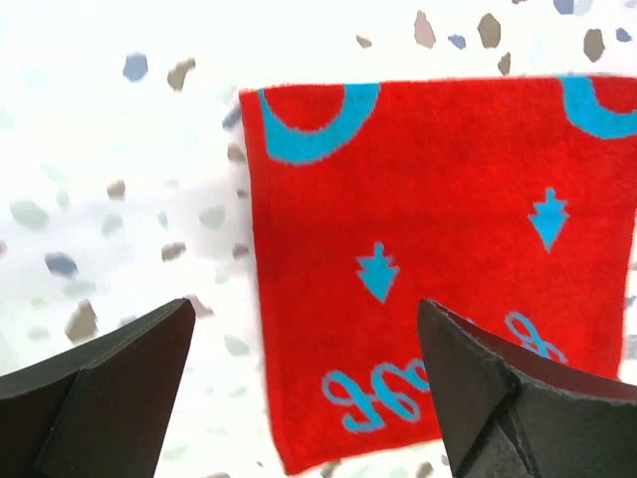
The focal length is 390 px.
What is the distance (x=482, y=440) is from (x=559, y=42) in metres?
0.244

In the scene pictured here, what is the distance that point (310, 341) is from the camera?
0.246m

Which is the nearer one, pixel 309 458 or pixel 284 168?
pixel 284 168

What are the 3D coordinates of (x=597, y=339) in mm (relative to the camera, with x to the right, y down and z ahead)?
(201, 71, 283)

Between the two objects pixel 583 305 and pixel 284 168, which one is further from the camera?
pixel 583 305

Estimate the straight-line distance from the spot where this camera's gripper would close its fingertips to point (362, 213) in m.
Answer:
0.097

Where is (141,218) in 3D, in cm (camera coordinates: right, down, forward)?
(-10.2, -1.3, 21.5)

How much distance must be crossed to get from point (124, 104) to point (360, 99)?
0.409 feet

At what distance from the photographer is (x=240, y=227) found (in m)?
0.225

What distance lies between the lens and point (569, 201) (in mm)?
251

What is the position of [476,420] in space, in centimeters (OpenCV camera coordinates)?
(3.6, 4.3, 9.3)

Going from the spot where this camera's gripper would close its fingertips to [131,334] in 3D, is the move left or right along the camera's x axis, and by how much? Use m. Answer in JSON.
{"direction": "left", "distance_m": 0.044}

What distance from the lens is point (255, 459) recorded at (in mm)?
264

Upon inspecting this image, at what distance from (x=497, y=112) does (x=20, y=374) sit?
24.7 centimetres

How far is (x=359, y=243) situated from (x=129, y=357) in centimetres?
15.6

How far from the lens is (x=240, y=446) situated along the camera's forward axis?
0.852 feet

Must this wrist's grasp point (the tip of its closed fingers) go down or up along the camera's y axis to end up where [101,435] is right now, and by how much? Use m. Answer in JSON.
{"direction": "down", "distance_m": 0.019}

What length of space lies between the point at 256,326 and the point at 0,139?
16.6cm

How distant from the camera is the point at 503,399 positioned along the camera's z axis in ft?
0.260

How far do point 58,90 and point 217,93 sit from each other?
0.078 meters

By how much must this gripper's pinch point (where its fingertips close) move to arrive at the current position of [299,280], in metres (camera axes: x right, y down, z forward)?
(-0.007, -0.001, 0.086)

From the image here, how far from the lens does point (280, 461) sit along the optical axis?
26.8cm

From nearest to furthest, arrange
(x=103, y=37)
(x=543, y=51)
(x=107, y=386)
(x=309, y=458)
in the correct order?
(x=107, y=386) → (x=103, y=37) → (x=543, y=51) → (x=309, y=458)

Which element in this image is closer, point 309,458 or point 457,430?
point 457,430

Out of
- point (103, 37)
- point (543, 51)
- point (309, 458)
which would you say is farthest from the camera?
point (309, 458)

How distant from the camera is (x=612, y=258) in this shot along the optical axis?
0.882 feet

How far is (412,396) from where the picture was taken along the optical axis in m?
0.268
